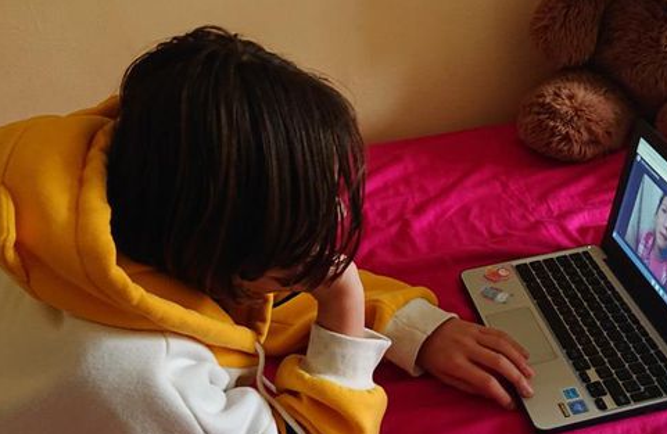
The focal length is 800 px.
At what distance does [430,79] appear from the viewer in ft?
4.58

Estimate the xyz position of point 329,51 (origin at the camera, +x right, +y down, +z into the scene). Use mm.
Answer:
(-6, -274, 1330)

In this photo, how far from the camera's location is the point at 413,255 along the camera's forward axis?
1.10 metres

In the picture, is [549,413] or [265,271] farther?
[549,413]

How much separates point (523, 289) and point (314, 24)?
572 mm

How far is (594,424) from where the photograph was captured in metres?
0.82

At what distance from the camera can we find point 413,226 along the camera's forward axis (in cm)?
115

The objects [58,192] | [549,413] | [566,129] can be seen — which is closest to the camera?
[58,192]

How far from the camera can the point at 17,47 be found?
4.13 feet

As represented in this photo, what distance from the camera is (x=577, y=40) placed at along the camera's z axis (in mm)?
1268

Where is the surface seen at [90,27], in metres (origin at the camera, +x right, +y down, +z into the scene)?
(-0.38, -0.29, 1.26)

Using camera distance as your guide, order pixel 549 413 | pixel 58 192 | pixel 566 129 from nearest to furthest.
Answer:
pixel 58 192
pixel 549 413
pixel 566 129

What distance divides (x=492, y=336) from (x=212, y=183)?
41 cm

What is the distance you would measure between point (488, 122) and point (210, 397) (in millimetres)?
916

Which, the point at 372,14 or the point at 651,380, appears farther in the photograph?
the point at 372,14

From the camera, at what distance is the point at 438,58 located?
1377 mm

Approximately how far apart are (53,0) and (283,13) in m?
0.35

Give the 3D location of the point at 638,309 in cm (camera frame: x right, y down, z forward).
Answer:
(36, 11, 93)

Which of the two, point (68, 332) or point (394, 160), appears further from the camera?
point (394, 160)

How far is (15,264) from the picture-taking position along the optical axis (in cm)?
63

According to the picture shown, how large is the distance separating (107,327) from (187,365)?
0.26 feet

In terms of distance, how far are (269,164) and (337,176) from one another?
0.07 meters

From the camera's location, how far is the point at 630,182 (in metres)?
0.98
